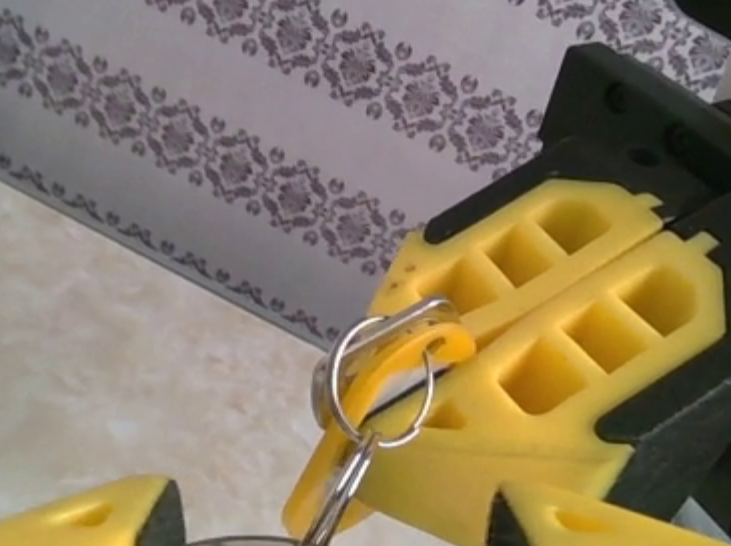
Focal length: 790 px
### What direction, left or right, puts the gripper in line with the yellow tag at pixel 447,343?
right

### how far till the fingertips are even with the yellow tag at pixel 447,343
28 millimeters

